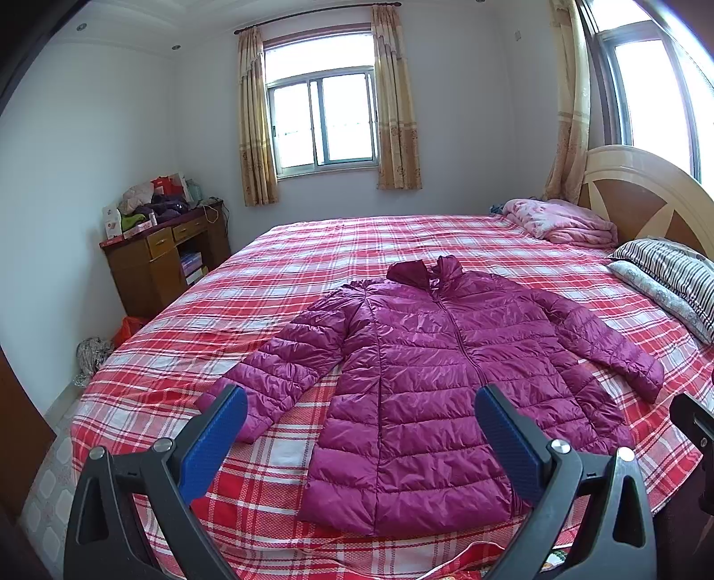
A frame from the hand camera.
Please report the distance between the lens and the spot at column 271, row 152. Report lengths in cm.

approximately 211 centimeters

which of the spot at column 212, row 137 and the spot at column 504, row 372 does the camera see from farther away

the spot at column 212, row 137

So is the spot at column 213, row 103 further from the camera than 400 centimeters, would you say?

no

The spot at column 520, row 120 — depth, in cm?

approximately 169 centimeters

